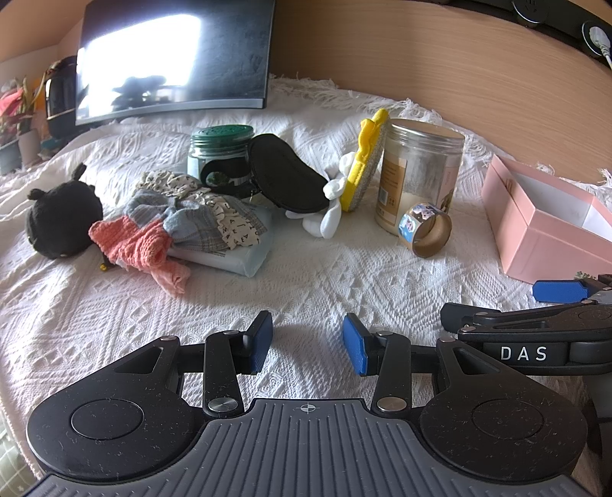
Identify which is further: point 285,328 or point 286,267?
point 286,267

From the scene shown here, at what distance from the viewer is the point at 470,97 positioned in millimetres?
346

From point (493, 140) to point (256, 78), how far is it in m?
0.380

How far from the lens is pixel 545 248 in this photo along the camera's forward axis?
17.7cm

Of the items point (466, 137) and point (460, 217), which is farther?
point (466, 137)

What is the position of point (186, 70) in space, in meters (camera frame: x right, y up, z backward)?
(-0.213, 0.322, -0.401)

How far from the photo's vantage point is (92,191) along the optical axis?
0.697 ft

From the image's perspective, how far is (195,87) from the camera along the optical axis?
409 mm

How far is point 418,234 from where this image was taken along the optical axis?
21.4 centimetres

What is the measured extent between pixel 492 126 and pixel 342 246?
34.8cm

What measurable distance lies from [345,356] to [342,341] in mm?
11

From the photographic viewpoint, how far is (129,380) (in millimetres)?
61

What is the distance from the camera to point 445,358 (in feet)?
0.258

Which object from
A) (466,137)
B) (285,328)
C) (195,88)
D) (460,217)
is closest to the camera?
(285,328)

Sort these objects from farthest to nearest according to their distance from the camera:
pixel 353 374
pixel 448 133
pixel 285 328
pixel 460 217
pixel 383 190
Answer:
pixel 460 217
pixel 383 190
pixel 448 133
pixel 285 328
pixel 353 374

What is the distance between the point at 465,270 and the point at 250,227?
0.180 metres

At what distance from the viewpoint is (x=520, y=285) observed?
0.655 ft

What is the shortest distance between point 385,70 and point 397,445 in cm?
49.2

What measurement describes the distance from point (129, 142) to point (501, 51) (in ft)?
1.981

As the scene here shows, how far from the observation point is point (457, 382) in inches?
2.50

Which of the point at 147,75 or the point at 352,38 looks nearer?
the point at 352,38

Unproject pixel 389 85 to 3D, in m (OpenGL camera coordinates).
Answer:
(0.137, 0.272, -0.397)

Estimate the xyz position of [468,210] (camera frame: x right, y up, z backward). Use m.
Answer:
(0.201, 0.052, -0.312)
